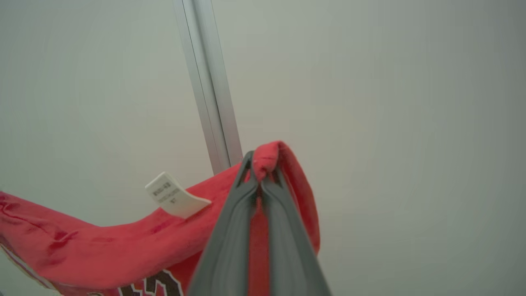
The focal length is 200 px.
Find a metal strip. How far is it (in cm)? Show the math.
Location: (207, 82)
Endpoints: (192, 87), (227, 79)
Apparent size = √((227 − 192)² + (87 − 79)²) = 36 px
Real size ≈ 6.7 cm
Distance from the camera = focal length × real size ÷ apparent size = 200 × 6.7 ÷ 36 = 37.2 cm
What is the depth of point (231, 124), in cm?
36.7
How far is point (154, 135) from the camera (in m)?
0.394
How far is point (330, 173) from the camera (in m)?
0.362
